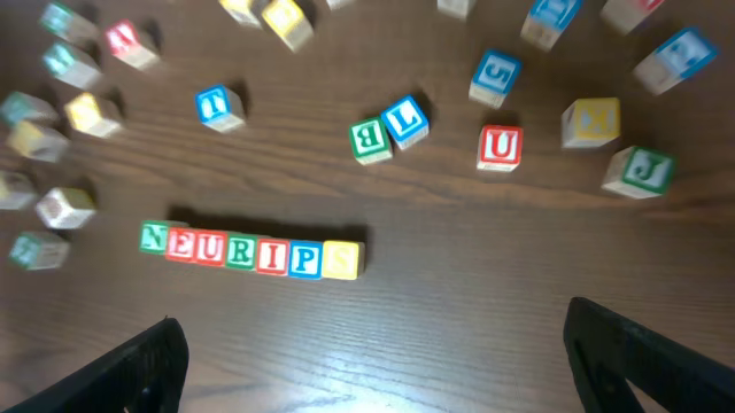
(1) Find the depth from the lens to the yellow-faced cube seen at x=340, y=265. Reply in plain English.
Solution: Along the camera's viewing axis, the yellow-faced cube seen at x=340, y=265 is 31.1 centimeters out.
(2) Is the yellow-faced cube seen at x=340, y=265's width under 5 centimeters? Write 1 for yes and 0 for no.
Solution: 1
